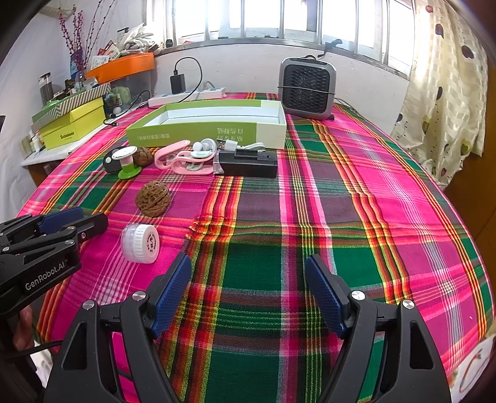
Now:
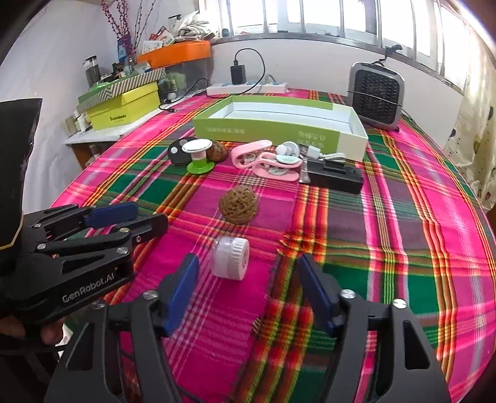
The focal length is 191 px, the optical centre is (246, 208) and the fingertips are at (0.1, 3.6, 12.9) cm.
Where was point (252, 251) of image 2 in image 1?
[164, 238]
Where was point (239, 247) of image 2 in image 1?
[141, 232]
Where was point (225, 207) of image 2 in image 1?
[139, 201]
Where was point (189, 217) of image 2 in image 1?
[116, 216]
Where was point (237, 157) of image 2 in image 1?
[159, 159]
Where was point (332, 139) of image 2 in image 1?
[250, 131]
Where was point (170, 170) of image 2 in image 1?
[105, 179]
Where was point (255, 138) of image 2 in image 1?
[177, 140]
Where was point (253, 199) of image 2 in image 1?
[162, 192]
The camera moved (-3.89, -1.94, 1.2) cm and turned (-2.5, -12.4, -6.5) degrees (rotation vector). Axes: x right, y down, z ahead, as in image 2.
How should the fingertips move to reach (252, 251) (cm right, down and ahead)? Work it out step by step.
In image 1: (164, 238)
Lens distortion: too large to triangulate
Depth: about 13.6 cm
Right of the camera = (x - centre x) * depth / focal length = (252 - 246) * 13.6 / 191 = 0.4 cm
Down from the camera = (y - centre y) * depth / focal length = (251 - 208) * 13.6 / 191 = 3.1 cm
From the fingertips = (right, down, depth) - fingertips = (0.4, 3.1, 13.6) - (0.1, 3.6, 12.9) = (0.3, -0.5, 0.7) cm
Is that point where the fingertips would close? maybe
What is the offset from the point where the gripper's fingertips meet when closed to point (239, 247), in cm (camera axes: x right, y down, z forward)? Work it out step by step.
In image 1: (141, 232)
Lens distortion: too large to triangulate
Depth: about 10.9 cm
Right of the camera = (x - centre x) * depth / focal length = (239 - 246) * 10.9 / 191 = -0.4 cm
Down from the camera = (y - centre y) * depth / focal length = (247 - 208) * 10.9 / 191 = 2.2 cm
From the fingertips = (right, down, depth) - fingertips = (-0.4, 2.2, 10.9) - (0.1, 3.6, 12.9) = (-0.5, -1.4, -2.0) cm
Is that point where the fingertips would close? no
